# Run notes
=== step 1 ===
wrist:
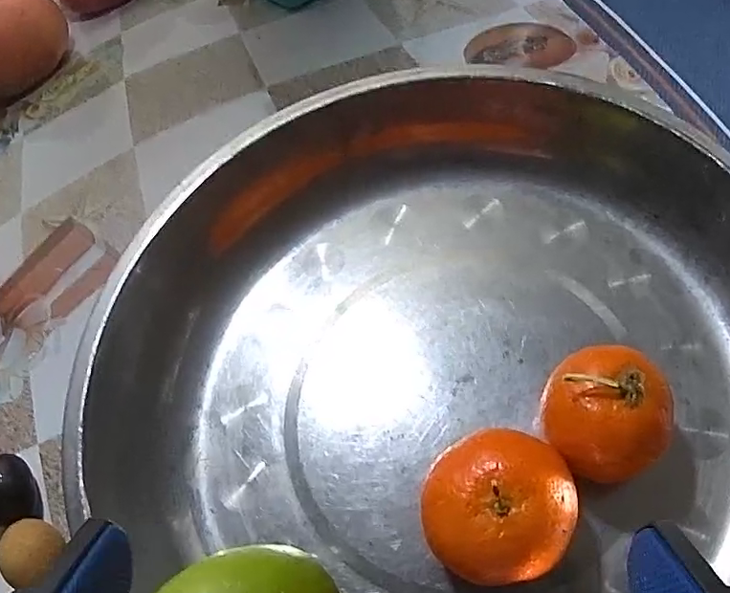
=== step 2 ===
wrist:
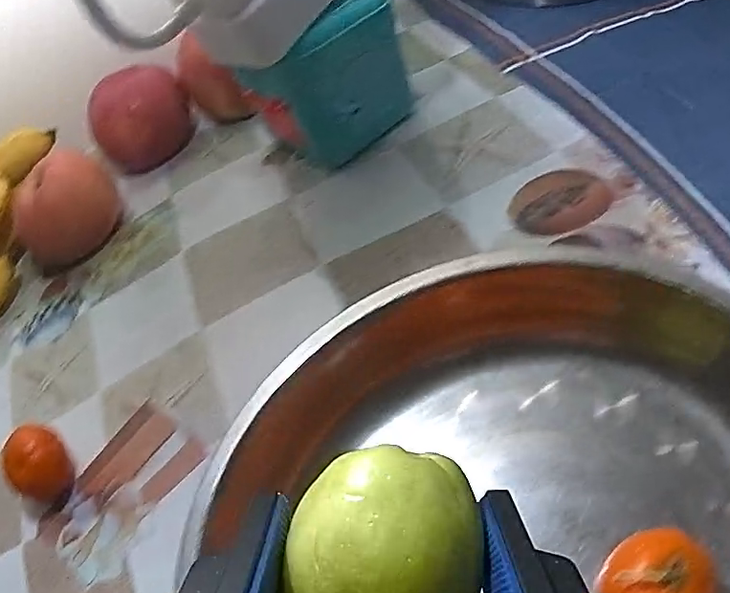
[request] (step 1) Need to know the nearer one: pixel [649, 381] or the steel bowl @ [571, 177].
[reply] Pixel [649, 381].
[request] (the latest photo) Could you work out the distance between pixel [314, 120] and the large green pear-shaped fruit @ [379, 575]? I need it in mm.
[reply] 252mm.
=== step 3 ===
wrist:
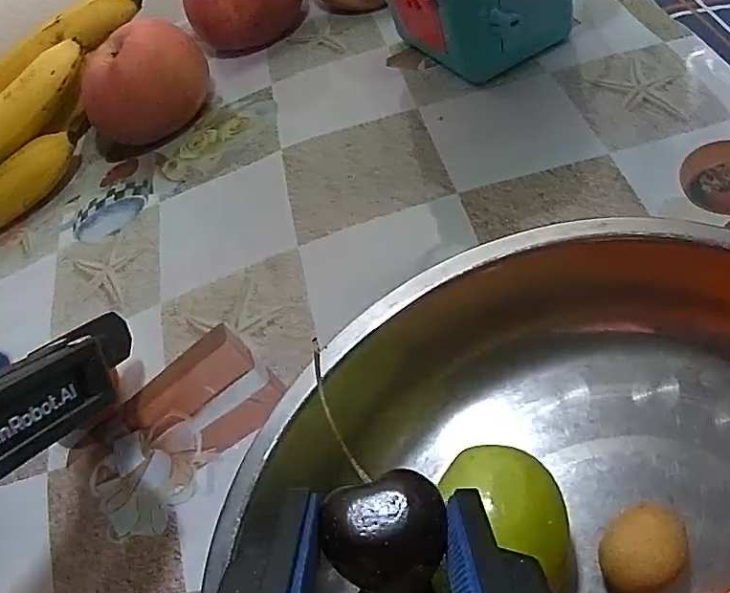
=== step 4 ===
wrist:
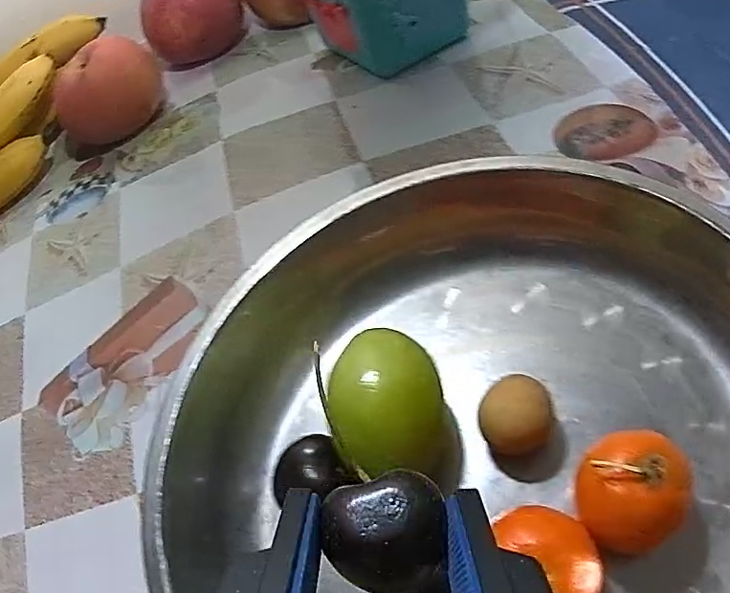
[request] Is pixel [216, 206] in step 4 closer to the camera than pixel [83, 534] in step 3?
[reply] Nope.
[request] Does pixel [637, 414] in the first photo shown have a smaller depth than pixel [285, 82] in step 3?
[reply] Yep.
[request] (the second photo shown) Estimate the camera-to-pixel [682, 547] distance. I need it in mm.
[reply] 140mm.
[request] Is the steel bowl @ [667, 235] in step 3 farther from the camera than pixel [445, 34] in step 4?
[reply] Nope.
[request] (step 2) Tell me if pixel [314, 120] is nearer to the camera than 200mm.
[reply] Nope.
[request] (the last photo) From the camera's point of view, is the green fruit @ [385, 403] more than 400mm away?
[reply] Nope.
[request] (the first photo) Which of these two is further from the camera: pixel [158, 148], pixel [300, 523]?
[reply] Pixel [158, 148].
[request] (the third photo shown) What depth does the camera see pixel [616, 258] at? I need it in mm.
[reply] 170mm.
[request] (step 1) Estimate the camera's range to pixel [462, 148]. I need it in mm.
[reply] 209mm.
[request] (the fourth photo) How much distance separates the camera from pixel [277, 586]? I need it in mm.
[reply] 84mm.
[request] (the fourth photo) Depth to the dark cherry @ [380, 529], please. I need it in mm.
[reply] 109mm.
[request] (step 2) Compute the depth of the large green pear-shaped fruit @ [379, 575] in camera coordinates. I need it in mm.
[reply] 91mm.
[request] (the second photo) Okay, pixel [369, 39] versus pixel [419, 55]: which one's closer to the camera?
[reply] Pixel [369, 39].
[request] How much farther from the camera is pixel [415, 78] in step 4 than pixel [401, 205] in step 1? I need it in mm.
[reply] 100mm.
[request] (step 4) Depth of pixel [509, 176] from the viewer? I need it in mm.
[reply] 216mm.
